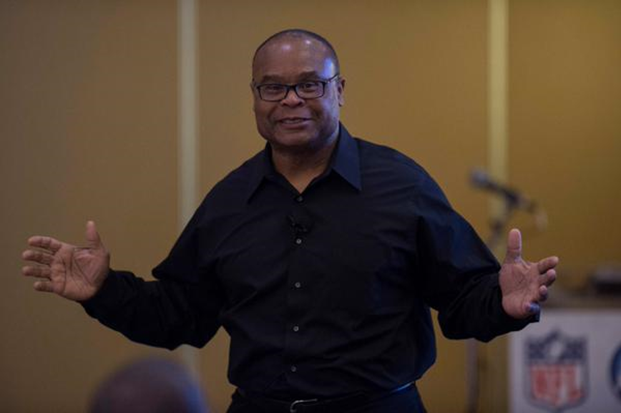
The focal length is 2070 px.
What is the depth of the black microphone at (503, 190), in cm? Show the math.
Opposite edges: (469, 173), (533, 210)
True size across the view: about 36.3 cm
Size in the image = sqrt((533 - 469)^2 + (210 - 173)^2) = 74 px
Depth = focal length * true size / size in the image = 2070 * 36.3 / 74 = 1015.4 cm
